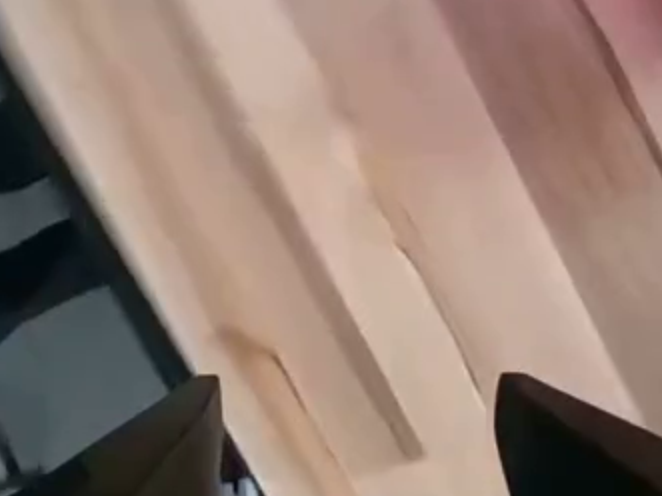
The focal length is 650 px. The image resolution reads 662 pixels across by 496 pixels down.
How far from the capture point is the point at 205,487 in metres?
0.089

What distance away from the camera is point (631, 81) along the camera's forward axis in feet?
0.717

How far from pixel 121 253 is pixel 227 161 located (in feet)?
0.265

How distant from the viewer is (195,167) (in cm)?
29.2

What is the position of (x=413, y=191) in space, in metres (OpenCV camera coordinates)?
(0.032, -0.022, 0.256)

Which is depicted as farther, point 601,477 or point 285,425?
point 285,425

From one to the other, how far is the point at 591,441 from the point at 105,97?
278 mm

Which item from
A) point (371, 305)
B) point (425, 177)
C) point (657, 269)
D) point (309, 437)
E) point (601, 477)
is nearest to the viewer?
point (601, 477)

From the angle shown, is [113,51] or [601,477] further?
[113,51]

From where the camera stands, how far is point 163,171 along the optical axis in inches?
11.77

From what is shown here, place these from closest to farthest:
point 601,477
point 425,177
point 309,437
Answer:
point 601,477
point 425,177
point 309,437

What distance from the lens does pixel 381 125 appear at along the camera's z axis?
0.254m

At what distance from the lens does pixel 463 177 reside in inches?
9.74

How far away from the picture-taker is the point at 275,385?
0.304 meters

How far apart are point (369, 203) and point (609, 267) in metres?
0.092

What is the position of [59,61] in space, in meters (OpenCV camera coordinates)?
(-0.129, -0.088, 0.306)

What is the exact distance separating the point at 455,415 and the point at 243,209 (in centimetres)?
12.8

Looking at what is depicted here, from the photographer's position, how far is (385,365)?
10.99 inches

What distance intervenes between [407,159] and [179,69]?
108 mm

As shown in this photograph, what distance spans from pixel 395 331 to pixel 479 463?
67mm

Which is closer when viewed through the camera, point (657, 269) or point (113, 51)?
point (657, 269)

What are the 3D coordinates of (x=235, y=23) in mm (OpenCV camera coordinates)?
(-39, -91, 267)

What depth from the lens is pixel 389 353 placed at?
0.909ft
